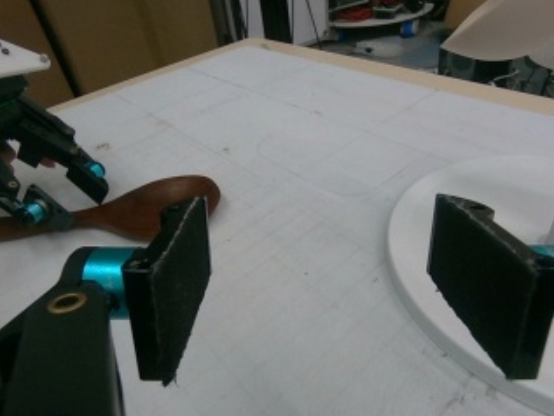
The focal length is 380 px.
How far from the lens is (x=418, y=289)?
0.22 metres

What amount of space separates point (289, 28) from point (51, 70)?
1.10 metres

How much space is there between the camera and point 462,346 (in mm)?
187

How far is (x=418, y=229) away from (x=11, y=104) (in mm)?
334

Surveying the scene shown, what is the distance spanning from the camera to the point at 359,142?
376 millimetres

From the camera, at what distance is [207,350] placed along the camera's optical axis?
0.22 metres

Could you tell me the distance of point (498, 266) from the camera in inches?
2.91

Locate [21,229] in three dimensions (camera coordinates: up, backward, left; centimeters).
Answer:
(-1.8, -32.1, 21.5)

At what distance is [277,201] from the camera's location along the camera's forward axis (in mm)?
318

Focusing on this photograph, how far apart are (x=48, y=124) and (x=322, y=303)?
0.28m

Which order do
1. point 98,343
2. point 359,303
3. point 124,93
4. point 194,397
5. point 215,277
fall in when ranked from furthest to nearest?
point 124,93, point 215,277, point 359,303, point 194,397, point 98,343

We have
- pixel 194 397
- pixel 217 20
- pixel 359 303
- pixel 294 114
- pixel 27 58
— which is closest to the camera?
pixel 194 397

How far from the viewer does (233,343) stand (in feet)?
0.72

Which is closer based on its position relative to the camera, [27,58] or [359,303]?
[359,303]

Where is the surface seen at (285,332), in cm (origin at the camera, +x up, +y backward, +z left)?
(-7.3, -22.0, -0.5)

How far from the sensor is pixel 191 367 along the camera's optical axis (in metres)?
0.21

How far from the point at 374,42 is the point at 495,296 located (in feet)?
9.67

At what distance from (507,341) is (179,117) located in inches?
18.33

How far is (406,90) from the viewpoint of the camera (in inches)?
18.08

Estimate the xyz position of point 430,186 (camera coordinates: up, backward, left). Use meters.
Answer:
(0.017, -0.288, -0.117)

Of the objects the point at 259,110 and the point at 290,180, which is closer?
the point at 290,180

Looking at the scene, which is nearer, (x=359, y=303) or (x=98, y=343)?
(x=98, y=343)

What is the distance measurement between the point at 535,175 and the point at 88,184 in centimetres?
36.2
